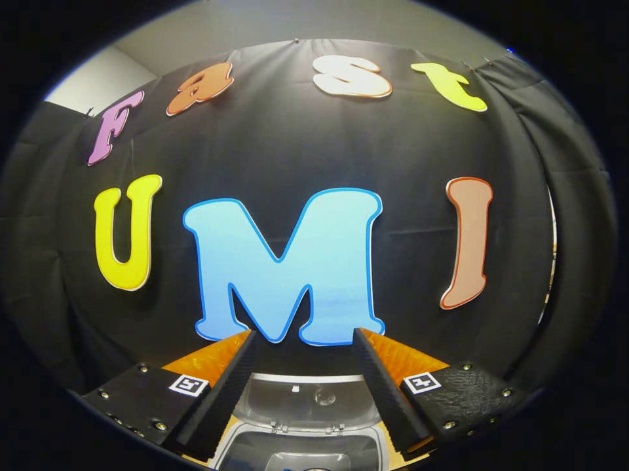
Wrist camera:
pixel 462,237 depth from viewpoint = 32.5 centimetres.
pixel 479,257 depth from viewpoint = 33.2 centimetres.
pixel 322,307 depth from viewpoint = 30.7 centimetres.
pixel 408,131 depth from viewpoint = 32.6 centimetres.
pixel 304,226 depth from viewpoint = 30.9 centimetres.
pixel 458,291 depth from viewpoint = 33.8 centimetres.
